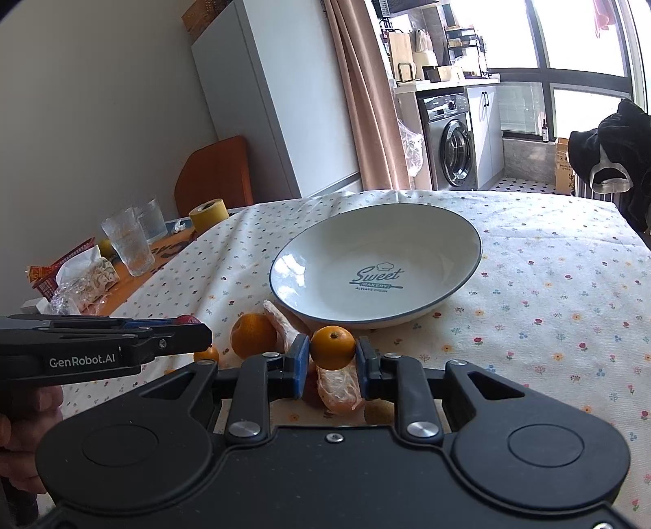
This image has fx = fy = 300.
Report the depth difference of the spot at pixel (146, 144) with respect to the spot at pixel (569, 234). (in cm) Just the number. 81.8
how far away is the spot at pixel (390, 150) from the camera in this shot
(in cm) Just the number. 126.6
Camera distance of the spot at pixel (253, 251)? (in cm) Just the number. 44.6
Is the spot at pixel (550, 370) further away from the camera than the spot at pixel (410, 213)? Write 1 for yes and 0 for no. 0
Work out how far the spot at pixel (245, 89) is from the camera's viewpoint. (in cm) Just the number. 97.0
